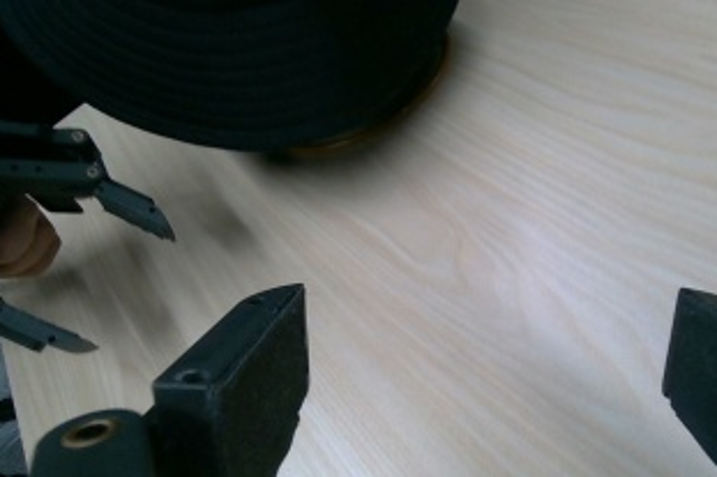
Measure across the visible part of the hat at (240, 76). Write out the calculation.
Real size ≈ 19.9 cm
Edge pixels: (47, 76), (418, 76)
Size in pixels = 418 - 47 = 371 px
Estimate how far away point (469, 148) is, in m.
0.287
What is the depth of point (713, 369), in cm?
8.4
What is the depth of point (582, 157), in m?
0.256
